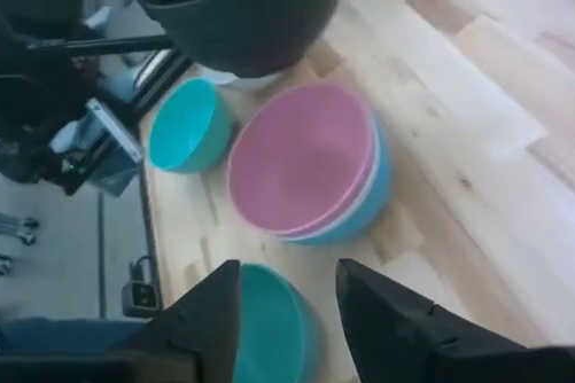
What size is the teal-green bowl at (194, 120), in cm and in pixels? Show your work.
Actual size: about 14.5 cm
Opposite edges: (184, 172), (199, 79)
Size in the image = sqrt((199 - 184)^2 + (172 - 79)^2) = 94 px
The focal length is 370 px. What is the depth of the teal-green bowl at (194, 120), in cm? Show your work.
Depth = focal length * actual size / size in the image = 370 * 14.5 / 94 = 57.1 cm
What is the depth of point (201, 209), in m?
0.570
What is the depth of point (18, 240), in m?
3.552
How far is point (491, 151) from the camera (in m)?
0.328
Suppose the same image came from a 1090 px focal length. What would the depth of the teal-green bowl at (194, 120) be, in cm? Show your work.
Depth = focal length * actual size / size in the image = 1090 * 14.5 / 94 = 168.1 cm
